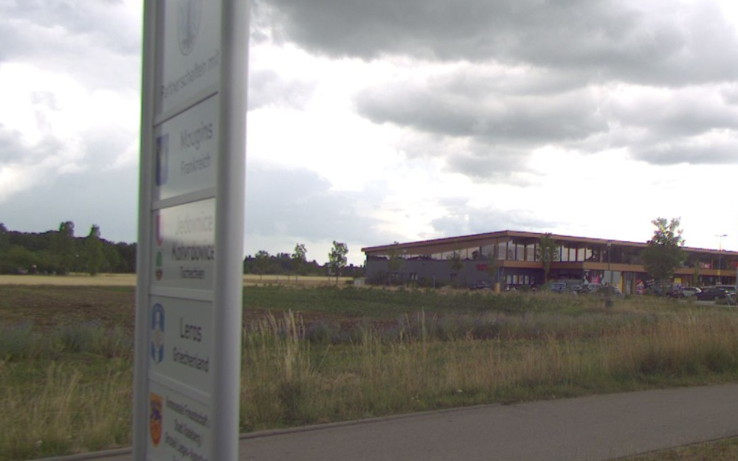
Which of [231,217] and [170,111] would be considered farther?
[170,111]

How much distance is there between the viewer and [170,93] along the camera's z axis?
3170 millimetres

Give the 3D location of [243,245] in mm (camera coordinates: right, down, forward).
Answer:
(-394, 52, 2377)

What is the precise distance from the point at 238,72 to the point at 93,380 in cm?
1022

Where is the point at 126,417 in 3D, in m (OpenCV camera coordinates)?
(-2.66, 2.00, 8.30)

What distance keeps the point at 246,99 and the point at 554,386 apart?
25.4 ft

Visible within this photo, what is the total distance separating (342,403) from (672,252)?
55.7 meters

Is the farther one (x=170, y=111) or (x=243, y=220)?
(x=170, y=111)

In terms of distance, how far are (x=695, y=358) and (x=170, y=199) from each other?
10231mm

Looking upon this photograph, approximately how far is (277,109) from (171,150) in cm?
93

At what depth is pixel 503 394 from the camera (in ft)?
28.6

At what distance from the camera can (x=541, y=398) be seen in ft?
28.4

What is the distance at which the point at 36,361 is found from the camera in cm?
1465

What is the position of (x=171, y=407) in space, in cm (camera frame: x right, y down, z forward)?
(-211, 185, 805)

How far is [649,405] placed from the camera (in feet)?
26.3

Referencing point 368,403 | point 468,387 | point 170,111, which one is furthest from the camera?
point 468,387

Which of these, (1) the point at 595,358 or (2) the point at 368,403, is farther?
(1) the point at 595,358

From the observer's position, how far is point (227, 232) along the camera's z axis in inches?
92.0

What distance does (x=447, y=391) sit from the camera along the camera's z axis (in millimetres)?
8844

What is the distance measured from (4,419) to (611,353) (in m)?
7.95

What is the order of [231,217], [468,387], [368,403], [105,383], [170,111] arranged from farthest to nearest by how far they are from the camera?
[105,383], [468,387], [368,403], [170,111], [231,217]

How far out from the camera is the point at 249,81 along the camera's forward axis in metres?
2.39

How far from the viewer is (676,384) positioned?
33.0 ft
